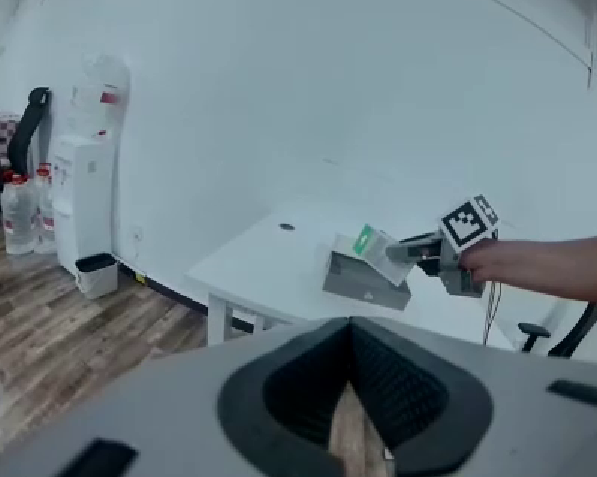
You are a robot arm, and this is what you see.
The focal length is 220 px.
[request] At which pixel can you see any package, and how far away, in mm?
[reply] (371, 250), 433 mm
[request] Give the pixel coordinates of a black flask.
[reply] not in the image
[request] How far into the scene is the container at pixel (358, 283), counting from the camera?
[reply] 549 mm
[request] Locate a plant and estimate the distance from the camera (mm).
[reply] not in frame
